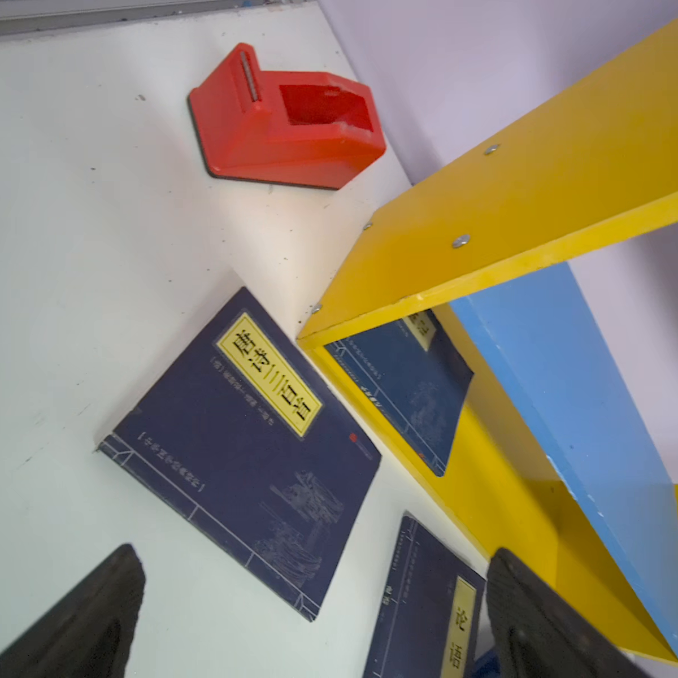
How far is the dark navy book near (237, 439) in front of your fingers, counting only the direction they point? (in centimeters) around 14.5 centimeters
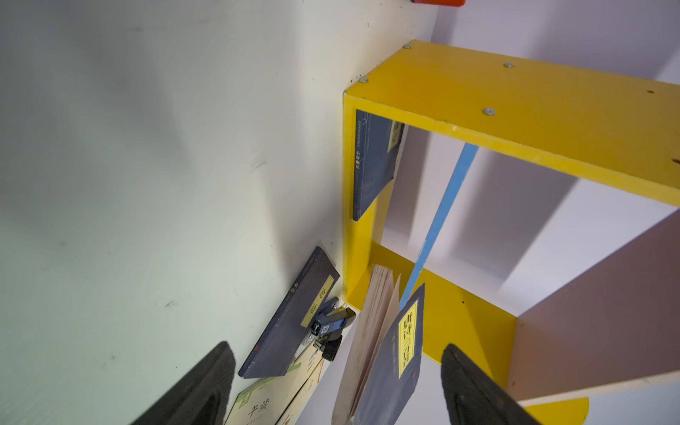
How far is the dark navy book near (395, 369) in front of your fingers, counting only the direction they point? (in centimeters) around 8.0 centimeters
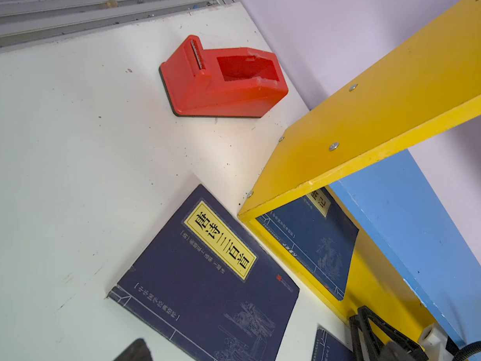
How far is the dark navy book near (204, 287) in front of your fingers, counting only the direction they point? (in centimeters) around 14.9 centimeters
